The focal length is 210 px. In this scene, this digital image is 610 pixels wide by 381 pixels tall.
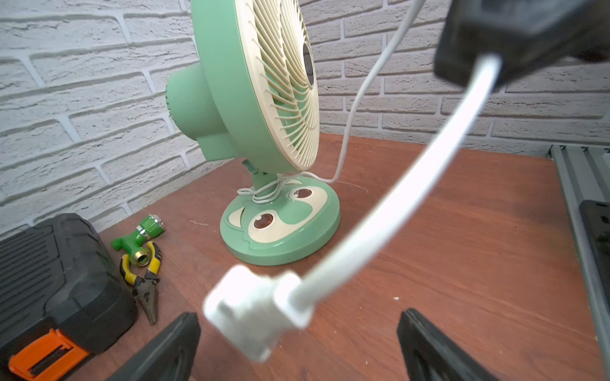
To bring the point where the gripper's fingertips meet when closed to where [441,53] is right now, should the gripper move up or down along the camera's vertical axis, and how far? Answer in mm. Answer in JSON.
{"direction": "up", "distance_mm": 91}

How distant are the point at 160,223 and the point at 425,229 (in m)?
0.452

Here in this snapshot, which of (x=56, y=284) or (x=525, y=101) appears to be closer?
(x=56, y=284)

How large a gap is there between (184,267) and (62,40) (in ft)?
1.472

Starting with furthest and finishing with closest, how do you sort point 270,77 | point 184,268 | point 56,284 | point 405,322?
point 184,268 > point 56,284 > point 270,77 > point 405,322

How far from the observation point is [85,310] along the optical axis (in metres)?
0.218

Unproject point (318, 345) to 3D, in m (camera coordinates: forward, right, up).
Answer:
(0.216, 0.018, -0.144)

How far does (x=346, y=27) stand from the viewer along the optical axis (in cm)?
55.3

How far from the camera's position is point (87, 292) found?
224 mm

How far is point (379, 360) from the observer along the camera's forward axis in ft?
0.652

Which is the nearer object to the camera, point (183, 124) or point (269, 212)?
point (183, 124)

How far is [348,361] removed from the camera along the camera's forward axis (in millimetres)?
202

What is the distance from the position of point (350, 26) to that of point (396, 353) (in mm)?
645

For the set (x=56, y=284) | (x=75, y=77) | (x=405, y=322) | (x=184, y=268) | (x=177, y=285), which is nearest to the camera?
(x=405, y=322)

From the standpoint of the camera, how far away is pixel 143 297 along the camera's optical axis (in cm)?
28.4

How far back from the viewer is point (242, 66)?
16.8cm

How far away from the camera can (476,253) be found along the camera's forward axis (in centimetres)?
27.0

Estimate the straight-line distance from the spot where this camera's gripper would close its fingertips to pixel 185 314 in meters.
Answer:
0.048

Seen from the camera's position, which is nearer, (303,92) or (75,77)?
(303,92)

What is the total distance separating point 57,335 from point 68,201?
1.128 ft

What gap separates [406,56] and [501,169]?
31.3 cm

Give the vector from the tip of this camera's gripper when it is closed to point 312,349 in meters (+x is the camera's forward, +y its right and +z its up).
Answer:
(0.119, 0.012, -0.095)

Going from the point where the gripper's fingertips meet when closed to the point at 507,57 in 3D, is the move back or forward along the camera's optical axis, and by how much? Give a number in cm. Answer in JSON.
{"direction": "back", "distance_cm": 3.6}

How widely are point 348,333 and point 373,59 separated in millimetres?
582

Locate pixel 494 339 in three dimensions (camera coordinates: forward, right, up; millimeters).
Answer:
(199, 182, -128)

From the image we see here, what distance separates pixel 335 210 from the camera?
343mm

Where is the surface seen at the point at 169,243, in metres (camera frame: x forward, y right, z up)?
(0.379, -0.234, -0.083)
